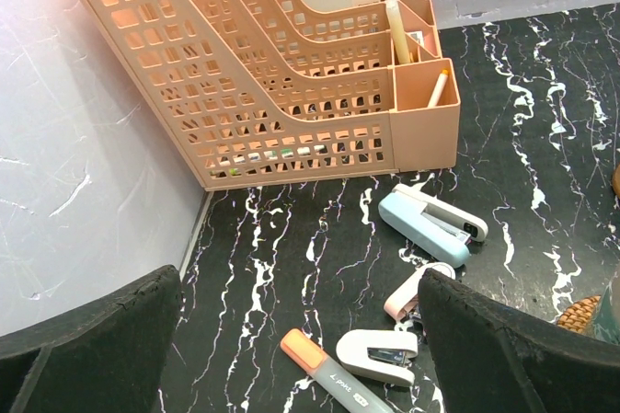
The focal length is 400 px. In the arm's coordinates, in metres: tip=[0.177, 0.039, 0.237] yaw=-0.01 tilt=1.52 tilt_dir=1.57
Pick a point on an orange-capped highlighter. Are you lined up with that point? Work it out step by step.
Orange-capped highlighter: pixel (364, 405)
Going straight down, the gripper lands at: (362, 404)
Error right in the image ~ 0.002 m
Error up in the image ~ 0.000 m
Image right, in the arm's axes = (cos(yaw), sin(yaw)) = (cos(-0.01), sin(-0.01)) = (1.000, -0.010)
Image up, in the arm's axes = (-sin(yaw), cos(yaw)) = (0.010, 1.000)
Move = error right * image right + error up * image up = 0.002 * (1.000, -0.010) + 0.000 * (0.010, 1.000) = (0.002, 0.000) m
Target = tip + move = (0.177, 0.039) + (0.002, 0.000) = (0.179, 0.039) m
Length of the move = sqrt(0.002**2 + 0.000**2) = 0.002 m
Lined up (within 0.02 m)? 0.002 < 0.02, so yes
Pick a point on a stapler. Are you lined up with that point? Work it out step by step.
Stapler: pixel (375, 351)
Going straight down, the gripper lands at: (362, 404)
Error right in the image ~ 0.016 m
Error up in the image ~ 0.039 m
Image right, in the arm's axes = (cos(yaw), sin(yaw)) = (cos(-0.01), sin(-0.01)) = (1.000, -0.010)
Image up, in the arm's axes = (-sin(yaw), cos(yaw)) = (0.010, 1.000)
Move = error right * image right + error up * image up = 0.016 * (1.000, -0.010) + 0.039 * (0.010, 1.000) = (0.016, 0.039) m
Target = tip + move = (0.177, 0.039) + (0.016, 0.039) = (0.193, 0.078) m
Length of the move = sqrt(0.016**2 + 0.039**2) = 0.042 m
Lined up (within 0.02 m)? 0.042 >= 0.02, so no
